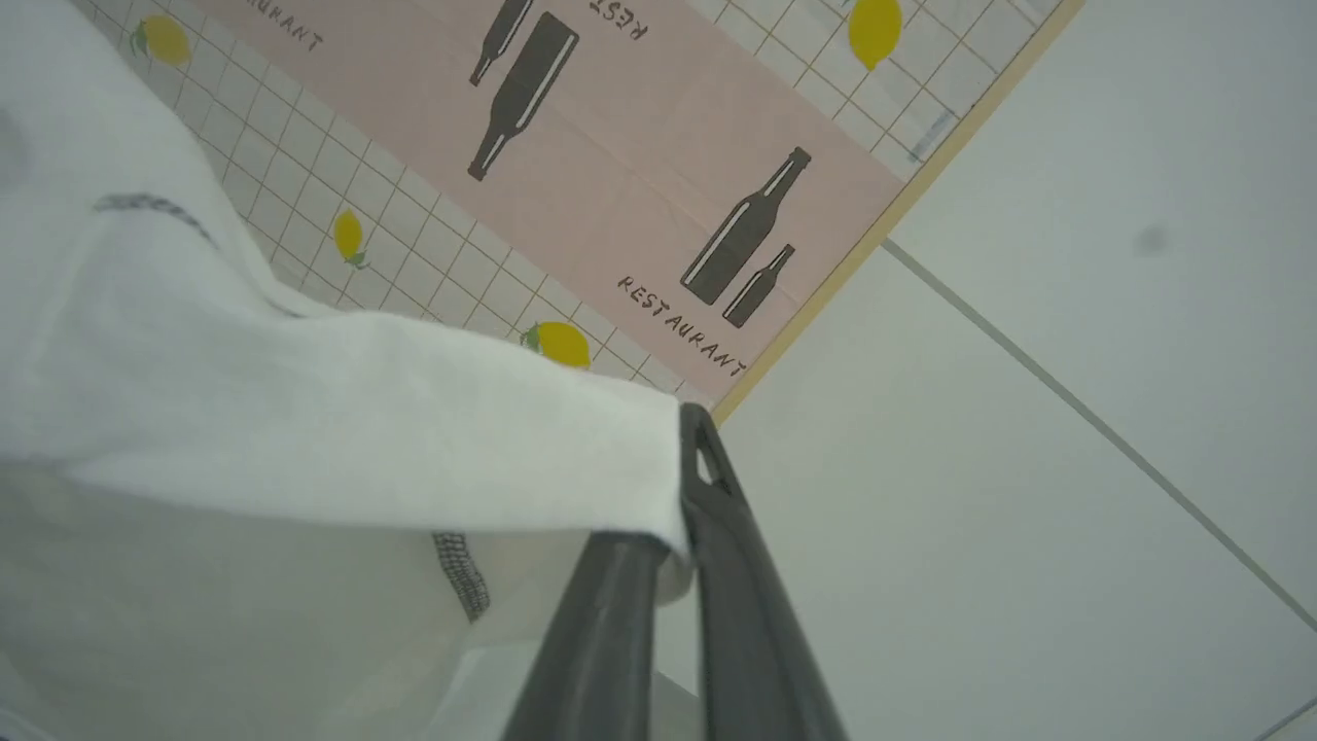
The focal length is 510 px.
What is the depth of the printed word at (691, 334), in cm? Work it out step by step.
Real span ≈ 17.0 cm
Edge pixels: (621, 279), (739, 372)
Span in pixels = sqrt((739 - 621)^2 + (372 - 279)^2) = 150 px
Distance = focal length * real span / span in pixels = 510 * 17.0 / 150 = 57.8 cm
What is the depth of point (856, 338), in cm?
72.5
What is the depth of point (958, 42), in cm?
46.5
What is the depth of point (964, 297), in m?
0.698
